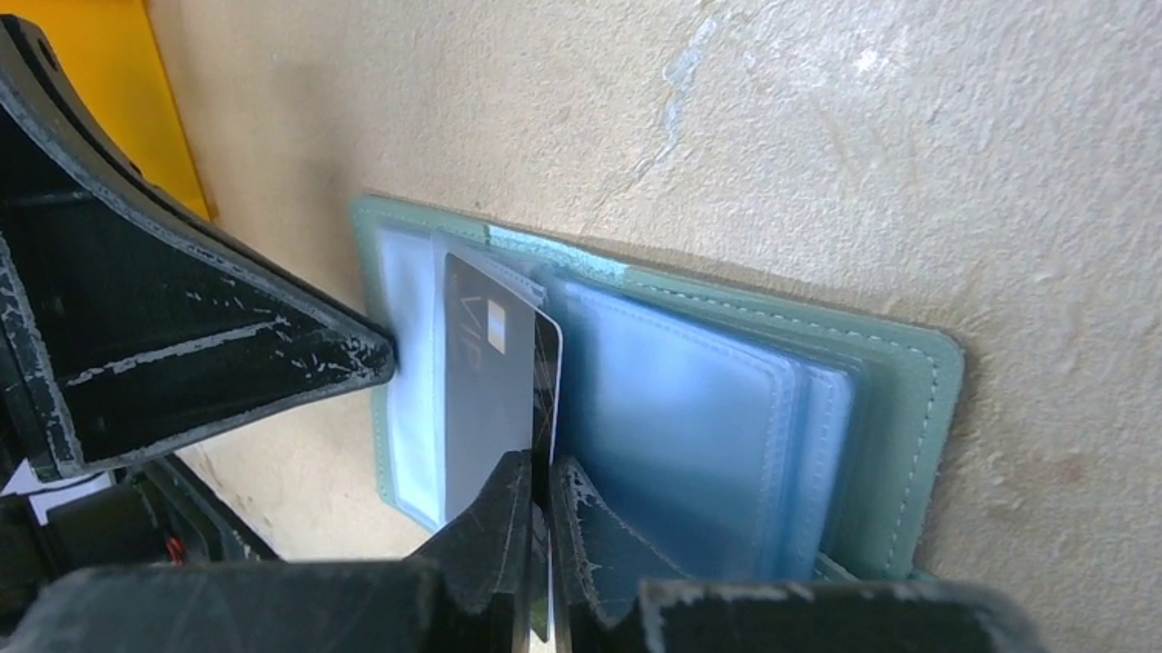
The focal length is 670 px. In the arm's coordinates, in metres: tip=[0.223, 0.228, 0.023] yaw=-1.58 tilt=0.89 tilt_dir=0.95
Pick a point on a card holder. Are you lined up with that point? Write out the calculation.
Card holder: pixel (897, 359)
Going straight down, the gripper lands at: (590, 449)
Offset right in the image ≈ 0.063 m
Offset up in the image ≈ 0.040 m
Image right, in the arm's axes = (cos(yaw), sin(yaw)) = (cos(-1.58), sin(-1.58)) = (-0.009, -1.000)
Image up, in the arm's axes = (-sin(yaw), cos(yaw)) = (1.000, -0.009)
Move = offset right · image right + offset up · image up = 0.063 · (-0.009, -1.000) + 0.040 · (1.000, -0.009) = (0.039, -0.063) m
Target = tip + move = (0.223, 0.228) + (0.039, -0.063) = (0.262, 0.165) m
Distance to move = √(0.039² + (-0.063)²) = 0.074 m
Lined up (within 0.02 m)? 0.074 ≥ 0.02, so no
